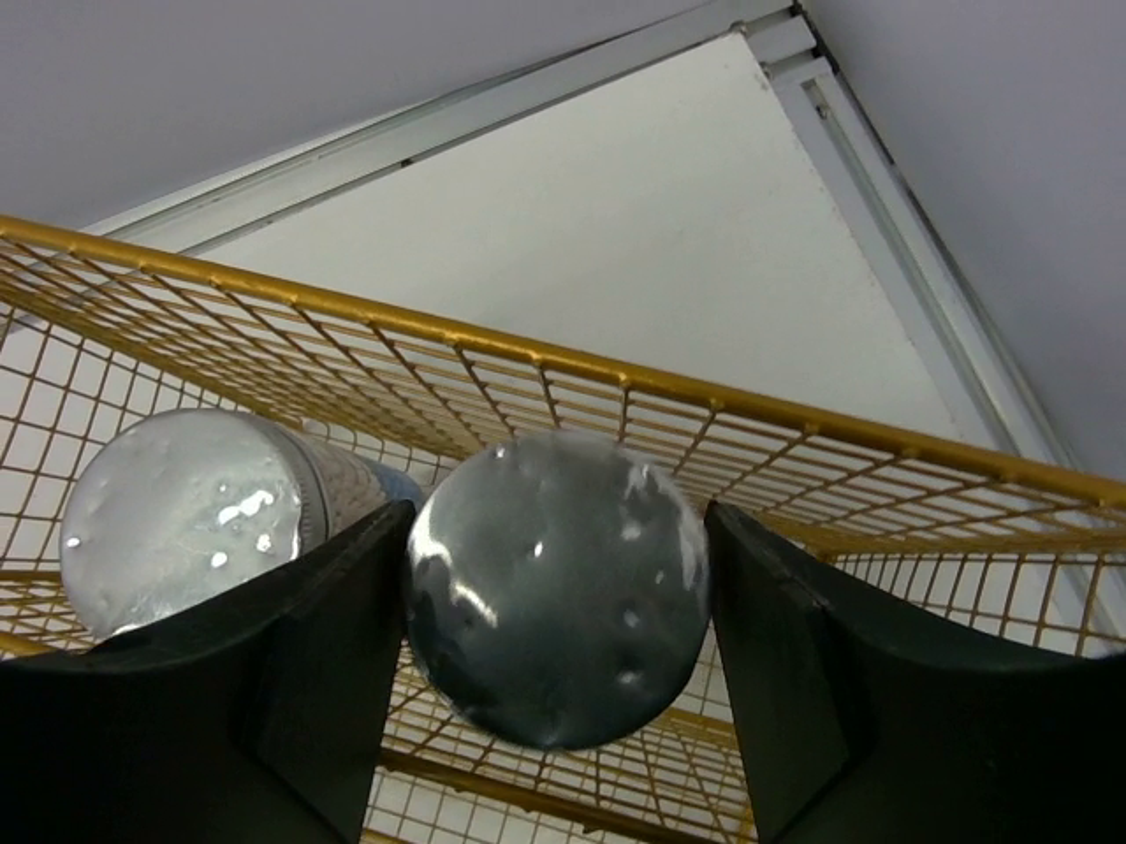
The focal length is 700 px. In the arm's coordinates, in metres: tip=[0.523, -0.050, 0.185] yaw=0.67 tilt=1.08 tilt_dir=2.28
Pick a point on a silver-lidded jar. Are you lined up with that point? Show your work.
Silver-lidded jar: pixel (555, 554)
Where the gripper would land if it went straight down: (557, 516)
Gap right in the picture ≈ 0.003 m
Gap up in the picture ≈ -0.009 m
Picture right, in the arm's axes = (cos(yaw), sin(yaw)) = (cos(0.67), sin(0.67)) = (0.784, 0.621)
Picture up, in the arm's axes = (-sin(yaw), cos(yaw)) = (-0.621, 0.784)
Move = gap right × picture right + gap up × picture up = 0.003 × (0.784, 0.621) + (-0.009) × (-0.621, 0.784) = (0.008, -0.005) m
New position = tip + move = (0.523, -0.050) + (0.008, -0.005) = (0.531, -0.055) m
Distance to move = √(0.008² + (-0.005)²) = 0.009 m
Lined up (within 0.02 m)? 0.009 < 0.02, so yes
